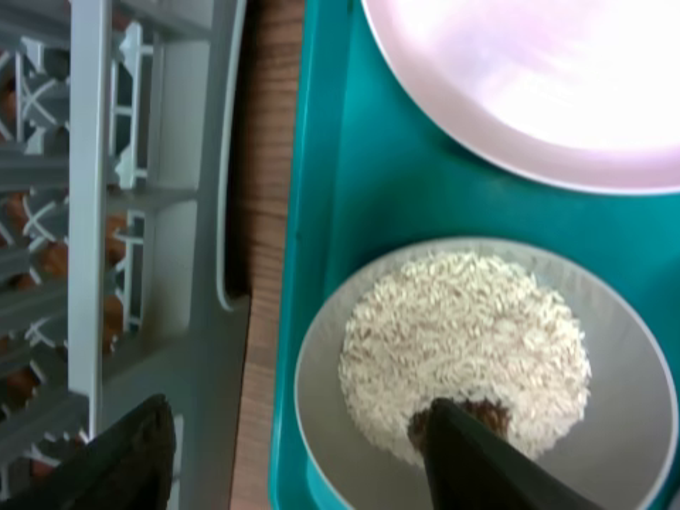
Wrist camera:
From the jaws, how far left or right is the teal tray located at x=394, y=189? right: 0.039 metres
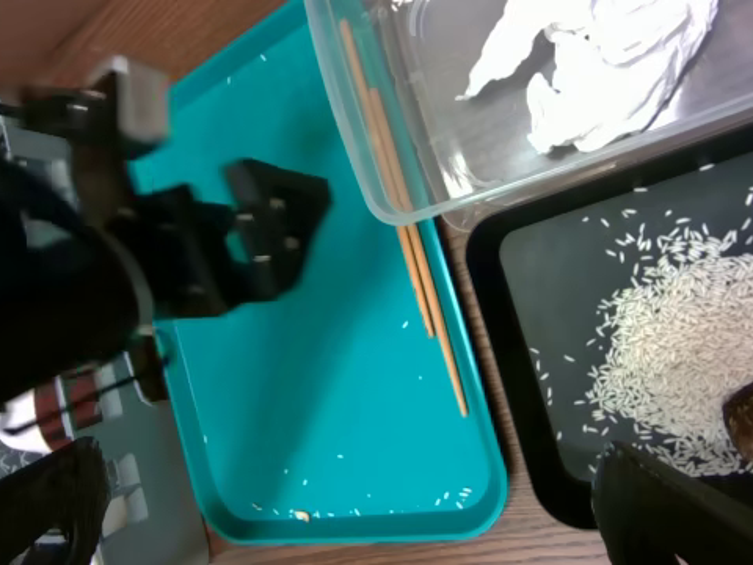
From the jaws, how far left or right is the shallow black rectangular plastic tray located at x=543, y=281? right: 0.122 metres
